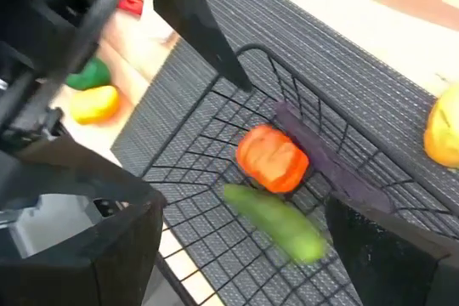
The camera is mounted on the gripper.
Q: Which way in the image should the gripper move, vertically, to close in on the green cucumber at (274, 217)? Select up or down.
A. up
B. down
A: B.
Q: What's the horizontal direction, as seen in this image, that the orange pepper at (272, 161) should be moved to line up with the gripper?
A. left
B. right
A: A.
Q: In the picture, do the jaws of the gripper sit to the left or to the right of the green cucumber?
A. left
B. right
A: A.
